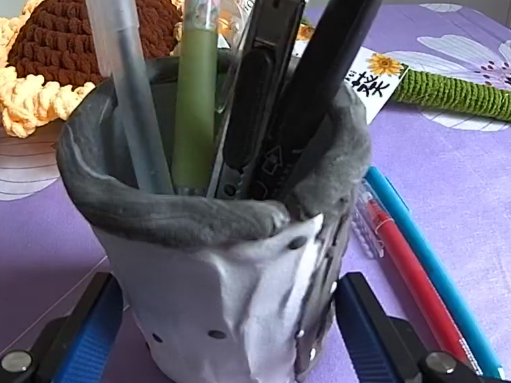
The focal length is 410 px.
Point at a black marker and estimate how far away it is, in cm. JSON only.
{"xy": [349, 15], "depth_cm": 8.4}
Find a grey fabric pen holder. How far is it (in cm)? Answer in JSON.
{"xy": [226, 287], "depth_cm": 7.7}
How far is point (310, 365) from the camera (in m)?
0.131
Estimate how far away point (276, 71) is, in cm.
9.4
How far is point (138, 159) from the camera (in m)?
0.107
